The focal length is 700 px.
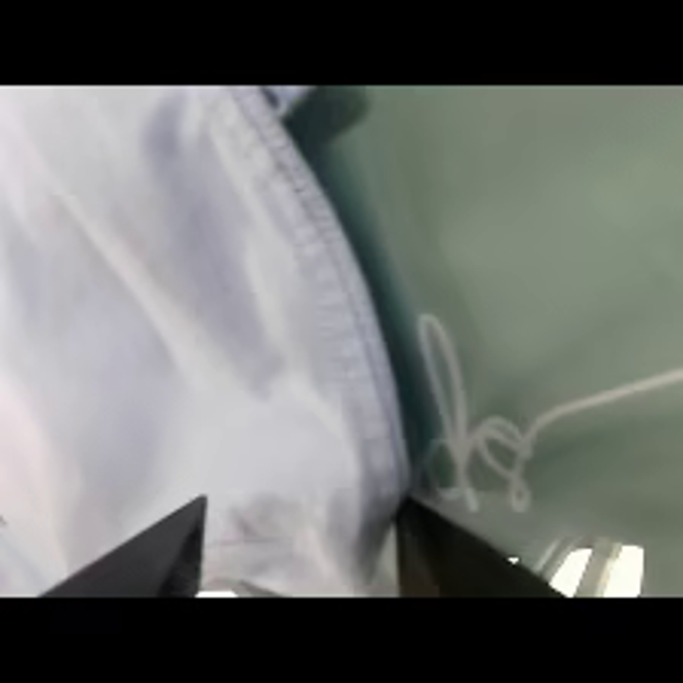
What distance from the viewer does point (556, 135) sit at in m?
0.103

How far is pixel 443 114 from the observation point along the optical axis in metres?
0.112

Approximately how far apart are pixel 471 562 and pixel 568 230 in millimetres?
72

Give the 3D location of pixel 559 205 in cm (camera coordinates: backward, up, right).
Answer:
(-10.8, 2.7, 4.0)

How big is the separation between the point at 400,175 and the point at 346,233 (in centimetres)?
1.7

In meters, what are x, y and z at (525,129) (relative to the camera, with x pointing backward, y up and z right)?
(-0.105, 0.038, 0.034)

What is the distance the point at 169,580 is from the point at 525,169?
0.105 m

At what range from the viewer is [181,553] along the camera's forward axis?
0.158 meters

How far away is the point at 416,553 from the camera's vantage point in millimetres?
159

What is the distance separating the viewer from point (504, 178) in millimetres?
111

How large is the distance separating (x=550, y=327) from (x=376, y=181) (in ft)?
0.131

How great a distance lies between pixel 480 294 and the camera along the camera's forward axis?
0.402 feet

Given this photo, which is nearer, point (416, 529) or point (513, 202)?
point (513, 202)

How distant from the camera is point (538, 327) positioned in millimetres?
119

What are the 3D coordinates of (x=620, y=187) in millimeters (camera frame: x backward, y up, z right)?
(-101, 28, 47)

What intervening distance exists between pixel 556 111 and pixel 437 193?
0.022 meters

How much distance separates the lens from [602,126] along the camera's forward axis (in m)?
0.108

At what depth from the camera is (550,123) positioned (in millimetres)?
103

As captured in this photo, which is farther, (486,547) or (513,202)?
(486,547)

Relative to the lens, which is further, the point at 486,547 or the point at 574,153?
the point at 486,547
